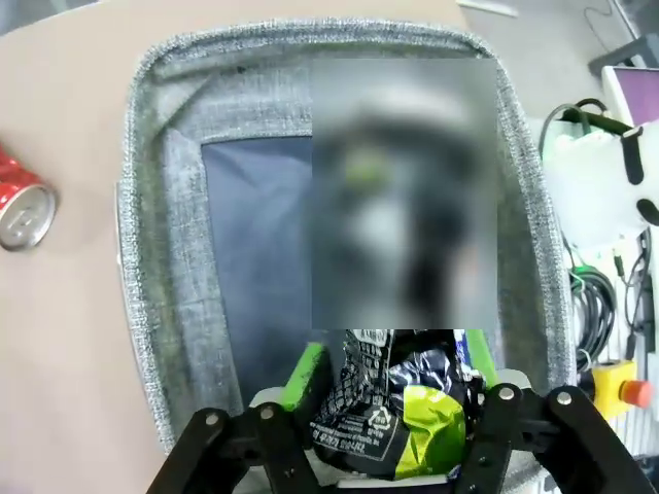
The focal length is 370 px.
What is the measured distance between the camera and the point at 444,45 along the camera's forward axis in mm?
201

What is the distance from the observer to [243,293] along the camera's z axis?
0.761 ft

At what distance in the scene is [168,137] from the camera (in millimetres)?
211

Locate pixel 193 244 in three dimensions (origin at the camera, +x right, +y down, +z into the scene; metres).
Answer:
(-0.085, -0.005, 0.223)

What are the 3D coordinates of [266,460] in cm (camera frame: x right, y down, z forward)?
(-1.7, 5.4, 8.6)

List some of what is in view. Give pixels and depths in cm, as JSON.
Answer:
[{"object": "black can", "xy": [396, 413], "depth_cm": 10.7}]

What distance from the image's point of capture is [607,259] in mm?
421

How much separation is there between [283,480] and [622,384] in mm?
531

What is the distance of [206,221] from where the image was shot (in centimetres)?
22.8

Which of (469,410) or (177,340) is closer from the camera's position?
(469,410)

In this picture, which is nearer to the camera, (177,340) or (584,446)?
(584,446)

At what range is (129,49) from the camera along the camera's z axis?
0.24 meters

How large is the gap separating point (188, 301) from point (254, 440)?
0.14 m

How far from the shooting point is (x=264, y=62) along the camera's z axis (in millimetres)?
197

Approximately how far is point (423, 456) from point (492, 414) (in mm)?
25

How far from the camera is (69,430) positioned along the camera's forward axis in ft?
0.67

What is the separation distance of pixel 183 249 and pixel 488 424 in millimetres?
194

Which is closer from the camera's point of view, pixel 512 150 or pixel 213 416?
pixel 213 416
